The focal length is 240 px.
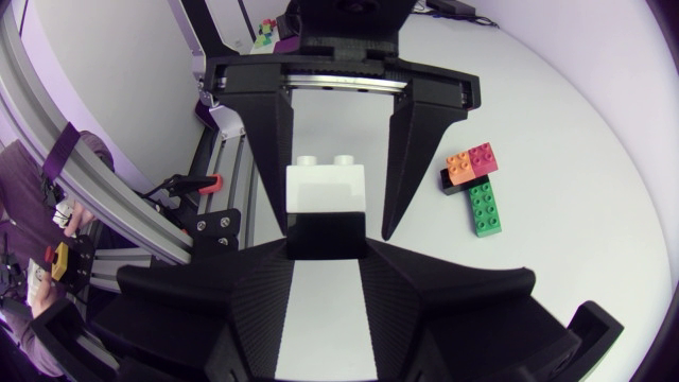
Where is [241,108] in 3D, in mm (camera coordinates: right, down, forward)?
(-44, -34, 109)

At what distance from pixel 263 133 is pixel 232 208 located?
0.706ft

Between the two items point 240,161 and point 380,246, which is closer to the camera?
point 380,246

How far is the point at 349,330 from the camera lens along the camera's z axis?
22.5 centimetres

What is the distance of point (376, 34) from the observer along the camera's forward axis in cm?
9.8

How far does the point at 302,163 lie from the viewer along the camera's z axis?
4.56 inches

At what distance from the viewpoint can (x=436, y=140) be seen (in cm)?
11.2

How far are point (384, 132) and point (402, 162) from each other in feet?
0.95

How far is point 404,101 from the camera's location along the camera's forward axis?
11.7 cm

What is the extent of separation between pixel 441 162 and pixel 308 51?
0.29m

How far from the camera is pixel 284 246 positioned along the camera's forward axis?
97 mm

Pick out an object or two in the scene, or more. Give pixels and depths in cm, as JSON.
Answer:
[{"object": "brick", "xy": [323, 196], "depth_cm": 11.0}]

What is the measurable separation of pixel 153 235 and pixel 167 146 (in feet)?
4.95

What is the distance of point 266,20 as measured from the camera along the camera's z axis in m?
0.86

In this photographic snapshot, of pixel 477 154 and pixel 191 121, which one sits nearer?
pixel 477 154

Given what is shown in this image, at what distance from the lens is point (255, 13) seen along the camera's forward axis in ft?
6.79

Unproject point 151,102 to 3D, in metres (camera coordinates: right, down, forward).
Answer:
(-1.134, -0.483, 1.162)
